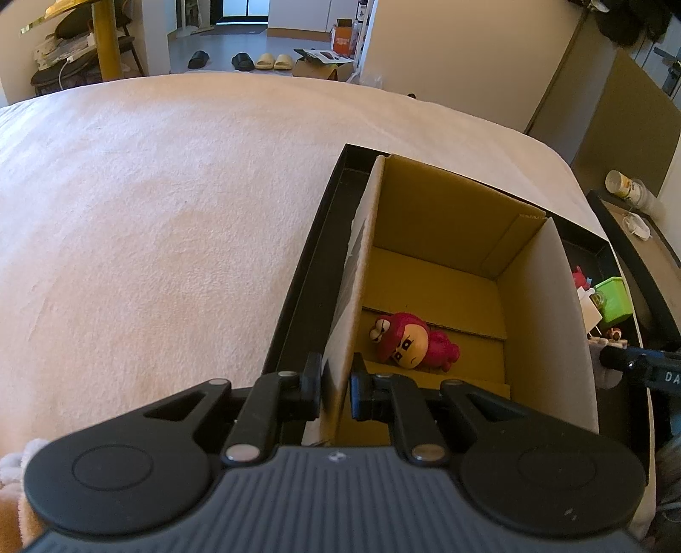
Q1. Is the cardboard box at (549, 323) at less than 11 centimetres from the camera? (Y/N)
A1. N.

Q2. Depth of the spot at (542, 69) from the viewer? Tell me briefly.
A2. The spot at (542, 69) lies at roughly 103.2 centimetres from the camera.

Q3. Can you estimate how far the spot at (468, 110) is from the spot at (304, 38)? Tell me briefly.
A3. Taking depth into account, the spot at (304, 38) and the spot at (468, 110) are 157.9 centimetres apart.

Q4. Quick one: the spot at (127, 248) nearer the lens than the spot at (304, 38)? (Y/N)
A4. Y.

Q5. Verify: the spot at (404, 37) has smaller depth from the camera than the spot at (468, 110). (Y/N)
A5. Y.

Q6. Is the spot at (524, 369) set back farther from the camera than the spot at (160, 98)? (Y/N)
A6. N.

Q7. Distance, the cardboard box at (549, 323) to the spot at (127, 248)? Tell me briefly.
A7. The distance from the cardboard box at (549, 323) to the spot at (127, 248) is 36.7 centimetres.

